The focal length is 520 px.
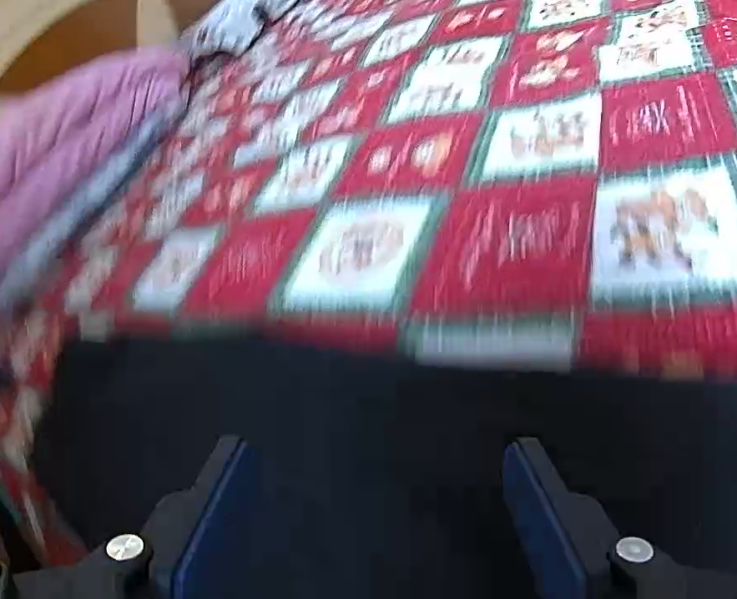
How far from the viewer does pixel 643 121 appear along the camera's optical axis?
0.863ft

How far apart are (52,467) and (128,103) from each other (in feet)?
2.129

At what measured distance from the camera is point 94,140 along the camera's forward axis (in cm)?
71.0

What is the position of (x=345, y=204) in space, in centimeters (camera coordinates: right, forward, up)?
(-1.6, 34.1, 6.3)

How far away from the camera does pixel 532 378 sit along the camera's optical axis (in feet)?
0.569

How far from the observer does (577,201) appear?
248mm

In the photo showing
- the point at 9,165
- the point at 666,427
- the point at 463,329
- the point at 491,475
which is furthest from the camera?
the point at 9,165

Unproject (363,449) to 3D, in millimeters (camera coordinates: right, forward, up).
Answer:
(-2, 193, -58)

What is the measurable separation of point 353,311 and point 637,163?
174 millimetres

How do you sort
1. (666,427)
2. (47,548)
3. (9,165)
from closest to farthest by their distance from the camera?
(666,427) < (47,548) < (9,165)

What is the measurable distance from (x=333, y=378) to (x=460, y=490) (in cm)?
7.7

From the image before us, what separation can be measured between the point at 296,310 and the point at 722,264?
0.727 ft

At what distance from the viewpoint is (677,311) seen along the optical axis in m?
0.178

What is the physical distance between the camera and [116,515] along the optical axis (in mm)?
258

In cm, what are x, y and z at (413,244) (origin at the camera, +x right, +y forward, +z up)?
(2.5, 28.4, 3.1)

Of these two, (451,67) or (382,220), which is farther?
(451,67)

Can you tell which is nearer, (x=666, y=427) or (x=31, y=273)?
(x=666, y=427)

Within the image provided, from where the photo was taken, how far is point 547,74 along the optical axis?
35.3 centimetres

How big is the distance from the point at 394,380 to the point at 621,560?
0.138 meters

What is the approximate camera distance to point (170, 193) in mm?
549

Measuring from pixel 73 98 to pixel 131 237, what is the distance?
36.5cm

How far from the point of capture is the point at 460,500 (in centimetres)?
16.4

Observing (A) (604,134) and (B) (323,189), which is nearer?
(A) (604,134)
